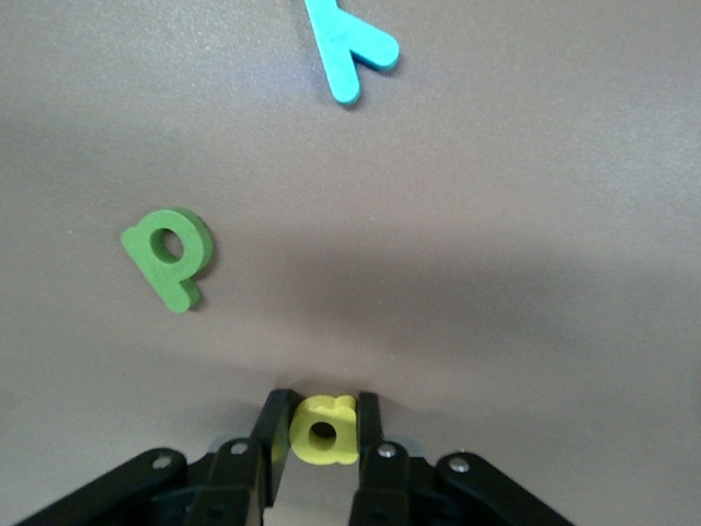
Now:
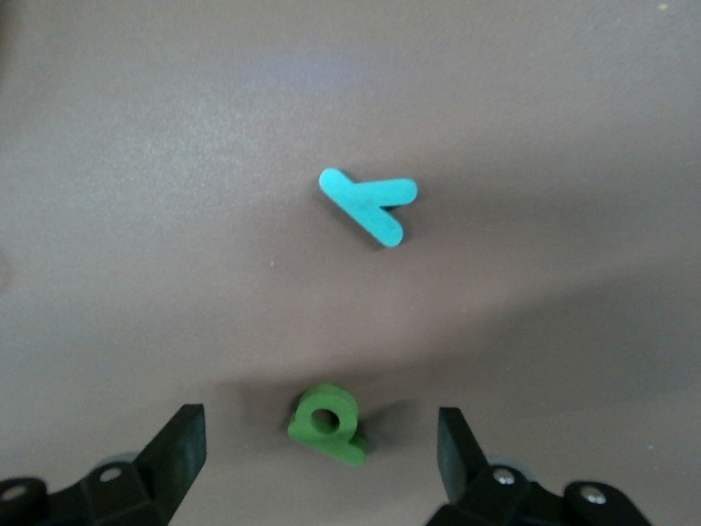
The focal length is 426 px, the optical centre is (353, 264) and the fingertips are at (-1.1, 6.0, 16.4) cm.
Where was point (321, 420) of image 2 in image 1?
[165, 243]
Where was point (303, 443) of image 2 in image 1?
[133, 257]
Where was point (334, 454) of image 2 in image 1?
[158, 286]
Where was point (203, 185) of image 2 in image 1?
out of view
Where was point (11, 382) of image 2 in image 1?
out of view
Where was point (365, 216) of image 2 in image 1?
[330, 50]
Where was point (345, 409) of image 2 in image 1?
[195, 244]
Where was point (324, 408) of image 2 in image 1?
[175, 231]
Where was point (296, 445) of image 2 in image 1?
[123, 255]
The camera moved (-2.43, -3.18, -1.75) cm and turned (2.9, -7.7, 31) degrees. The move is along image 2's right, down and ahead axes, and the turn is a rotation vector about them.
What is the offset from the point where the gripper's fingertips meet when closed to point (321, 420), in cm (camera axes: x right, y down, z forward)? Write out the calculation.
Match in image 1: (165, 243)
Lens distortion: small
Corrected for the turn = (165, 243) rotated by (-2.9, 7.7, -31) degrees = (247, 345)
Shift in y = 345 - 420 = -75 px
Pixels from centre = 345 - 264 = 81 px
Depth = (focal length · move down - pixels from centre · move ahead) / shift = (426 · (-3.18) - 81 · (-1.75)) / (-75) = (-1354.68 - (-141.75)) / (-75) = -1212.93 / (-75) = 16.2 cm
Right of the camera = (x - centre x) · depth / focal length = (321 - 353) · 16.2 / 426 = -1.2 cm
Down from the camera = (y - centre y) · depth / focal length = (420 - 264) · 16.2 / 426 = 5.9 cm
From the fingertips = (right, down, depth) - fingertips = (-1.2, 5.9, 16.2) - (-1.1, 6.0, 16.4) = (-0.1, -0.1, -0.2) cm
Is that point where the fingertips would close? yes
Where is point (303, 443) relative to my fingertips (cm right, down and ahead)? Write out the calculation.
Match in image 1: (133, 257)
Lens distortion: small
Corrected for the turn = (133, 257) rotated by (-2.9, 7.7, -31) degrees = (229, 372)
Shift in x = 229 - 303 = -74 px
Pixels from centre = 229 - 353 = -124 px
Depth = (focal length · move right - pixels from centre · move ahead) / shift = (426 · (-2.43) - (-124) · (-1.75)) / (-74) = (-1035.18 - 217) / (-74) = -1252.18 / (-74) = 16.9 cm
Right of the camera = (x - centre x) · depth / focal length = (303 - 353) · 16.9 / 426 = -2.0 cm
Down from the camera = (y - centre y) · depth / focal length = (443 - 264) · 16.9 / 426 = 7.1 cm
From the fingertips = (right, down, depth) - fingertips = (-2.0, 7.1, 16.9) - (-1.1, 6.0, 16.4) = (-0.9, 1.1, 0.5) cm
Is that point where the fingertips would close? maybe
